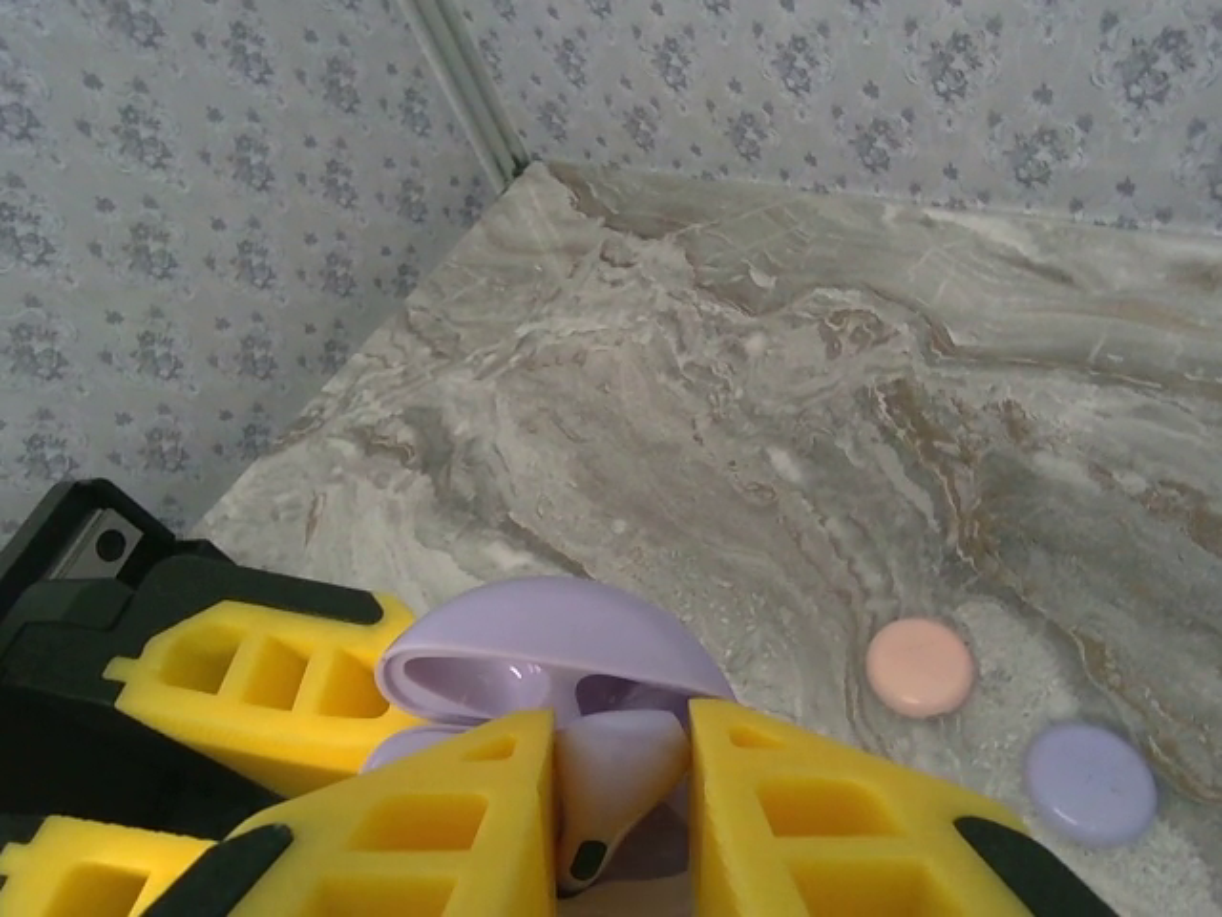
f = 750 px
Question: If I pad the canvas so the lilac disc at (x=1091, y=780) ends up centred, which side needs the extra padding, right or left?
Answer: right

Question: If the arm drove the camera straight at either of the lilac earbud at (x=615, y=765) or the lilac disc at (x=1091, y=780) at the same speed, which would leave more time to stop before impact?
Answer: the lilac disc

Question: After turning the printed photo 180 degrees, which side of the lilac disc at (x=1091, y=780) is the lilac earbud at (x=615, y=765) on, right or left?
Answer: right

Question: After a horizontal flip of the image, would the pale pink disc at (x=921, y=667) sit on the left side of the lilac earbud at (x=615, y=765)?
Answer: yes

Question: If the camera faces along -z, as in OpenGL, which would have the smaller z coordinate, the lilac earbud at (x=615, y=765) or the lilac disc at (x=1091, y=780)?
Answer: the lilac disc

